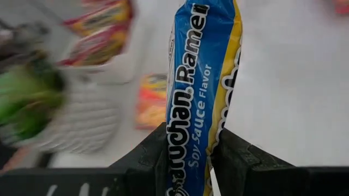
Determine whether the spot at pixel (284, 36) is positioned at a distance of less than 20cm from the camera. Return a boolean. false
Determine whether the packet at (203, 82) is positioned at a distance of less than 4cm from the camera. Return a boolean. false
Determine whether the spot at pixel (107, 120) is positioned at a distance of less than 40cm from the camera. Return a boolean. true
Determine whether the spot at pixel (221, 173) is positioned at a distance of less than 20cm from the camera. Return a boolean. true
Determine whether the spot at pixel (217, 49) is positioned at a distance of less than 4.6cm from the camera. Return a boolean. false
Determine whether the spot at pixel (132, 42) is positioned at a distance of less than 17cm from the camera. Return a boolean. false
